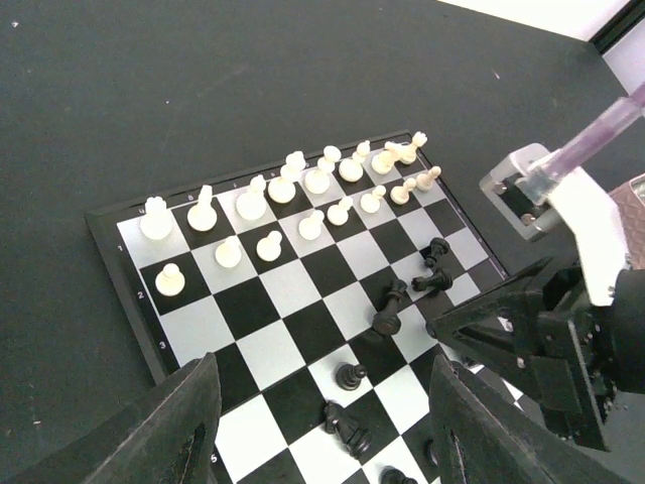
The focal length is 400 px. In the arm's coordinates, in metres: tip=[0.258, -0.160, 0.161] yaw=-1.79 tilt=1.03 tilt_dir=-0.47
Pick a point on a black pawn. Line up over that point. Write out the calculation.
Black pawn: at (386, 323)
Spot straight below the gripper: (229, 431)
Offset right in the image ~ 0.088 m
Offset up in the image ~ 0.066 m
Image right, in the arm's axes = (cos(yaw), sin(yaw)) = (cos(-1.79), sin(-1.79)) = (-0.217, -0.976)
Image up, in the arm's axes = (-sin(yaw), cos(yaw)) = (0.976, -0.217)
Move = offset right * image right + offset up * image up = 0.088 * (-0.217, -0.976) + 0.066 * (0.976, -0.217) = (0.045, -0.100) m
New position = tip + move = (0.258, -0.160) + (0.045, -0.100) = (0.303, -0.260) m
Length of the move = sqrt(0.045**2 + (-0.100)**2) = 0.110 m
Lined up already (within 0.02 m)? 0.110 >= 0.02, so no
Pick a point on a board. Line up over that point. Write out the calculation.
Board: at (280, 322)
Spot straight below the gripper: (229, 431)
Offset right in the image ~ 0.023 m
Offset up in the image ~ 0.062 m
Image right, in the arm's axes = (cos(yaw), sin(yaw)) = (cos(-1.79), sin(-1.79)) = (-0.217, -0.976)
Image up, in the arm's axes = (-sin(yaw), cos(yaw)) = (0.976, -0.217)
Move = offset right * image right + offset up * image up = 0.023 * (-0.217, -0.976) + 0.062 * (0.976, -0.217) = (0.056, -0.036) m
New position = tip + move = (0.258, -0.160) + (0.056, -0.036) = (0.314, -0.196) m
Length of the move = sqrt(0.056**2 + (-0.036)**2) = 0.067 m
Lined up already (within 0.02 m)? 0.067 >= 0.02, so no
